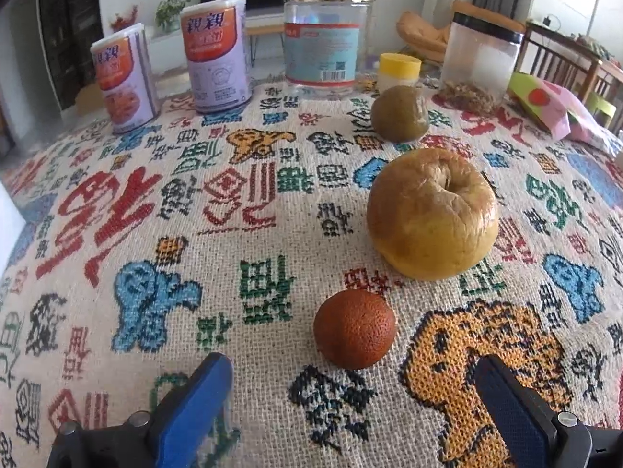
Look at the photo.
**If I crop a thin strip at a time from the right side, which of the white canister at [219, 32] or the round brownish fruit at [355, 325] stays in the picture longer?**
the white canister

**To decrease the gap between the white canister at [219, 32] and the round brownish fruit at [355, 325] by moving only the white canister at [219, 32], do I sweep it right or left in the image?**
right

